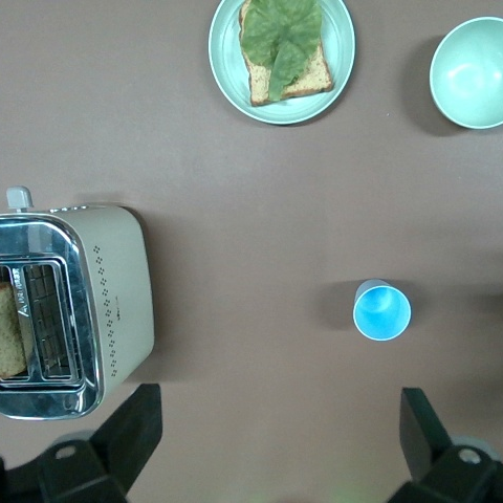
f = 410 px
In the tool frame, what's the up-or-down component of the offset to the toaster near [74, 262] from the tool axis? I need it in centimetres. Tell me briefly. Just 2.9 cm up.
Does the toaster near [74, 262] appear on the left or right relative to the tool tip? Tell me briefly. left
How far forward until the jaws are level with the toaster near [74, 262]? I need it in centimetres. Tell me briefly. About 29.4 cm, forward only.
